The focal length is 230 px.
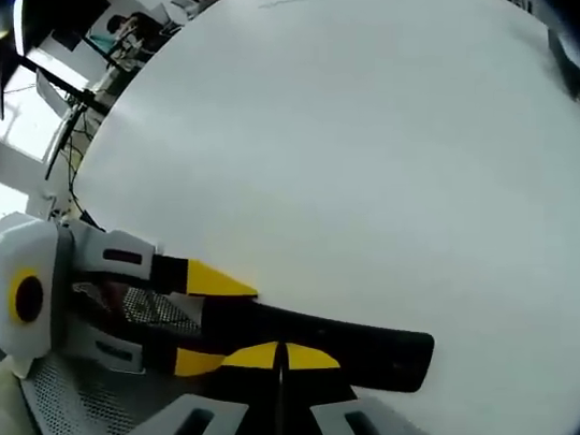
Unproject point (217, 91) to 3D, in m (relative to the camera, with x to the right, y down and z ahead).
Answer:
(-0.091, -0.165, 0.251)

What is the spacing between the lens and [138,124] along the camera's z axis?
326mm

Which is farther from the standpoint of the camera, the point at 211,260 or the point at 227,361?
the point at 211,260

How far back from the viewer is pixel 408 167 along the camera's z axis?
0.141m

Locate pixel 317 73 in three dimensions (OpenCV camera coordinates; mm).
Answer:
(30, -150, 200)

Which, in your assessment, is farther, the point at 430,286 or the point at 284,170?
the point at 284,170

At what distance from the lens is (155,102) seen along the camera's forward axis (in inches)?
12.90

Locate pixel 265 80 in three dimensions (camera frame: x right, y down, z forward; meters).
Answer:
(-0.025, -0.158, 0.224)

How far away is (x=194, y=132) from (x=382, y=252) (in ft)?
0.761

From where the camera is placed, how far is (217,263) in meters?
0.167

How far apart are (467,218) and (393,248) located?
5.8 centimetres

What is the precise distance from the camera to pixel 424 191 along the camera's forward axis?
0.433ft

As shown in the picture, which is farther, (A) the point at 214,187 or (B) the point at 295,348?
(A) the point at 214,187

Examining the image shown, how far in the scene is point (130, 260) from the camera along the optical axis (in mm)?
107

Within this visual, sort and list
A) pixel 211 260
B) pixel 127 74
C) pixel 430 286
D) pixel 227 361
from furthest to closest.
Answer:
pixel 127 74
pixel 211 260
pixel 430 286
pixel 227 361

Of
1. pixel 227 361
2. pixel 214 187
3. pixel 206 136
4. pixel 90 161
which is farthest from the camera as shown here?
pixel 90 161

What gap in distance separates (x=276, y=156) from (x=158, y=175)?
15.5cm

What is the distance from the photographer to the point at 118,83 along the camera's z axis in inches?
47.71

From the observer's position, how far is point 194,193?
200mm

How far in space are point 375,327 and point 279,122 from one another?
0.177m

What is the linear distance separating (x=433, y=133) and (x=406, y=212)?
2.82 inches

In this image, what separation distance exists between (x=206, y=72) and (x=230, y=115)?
0.153m

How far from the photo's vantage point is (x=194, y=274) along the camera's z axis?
0.401 feet
